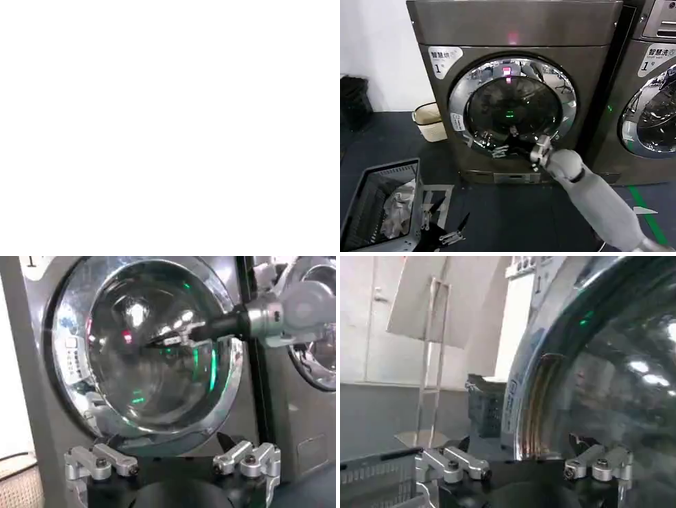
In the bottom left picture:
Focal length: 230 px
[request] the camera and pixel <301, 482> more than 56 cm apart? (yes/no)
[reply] Yes.
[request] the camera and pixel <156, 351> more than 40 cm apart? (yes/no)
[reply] Yes.
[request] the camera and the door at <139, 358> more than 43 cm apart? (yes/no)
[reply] Yes.
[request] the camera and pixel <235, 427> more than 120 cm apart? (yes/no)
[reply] No.
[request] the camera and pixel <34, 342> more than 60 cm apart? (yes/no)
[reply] No.
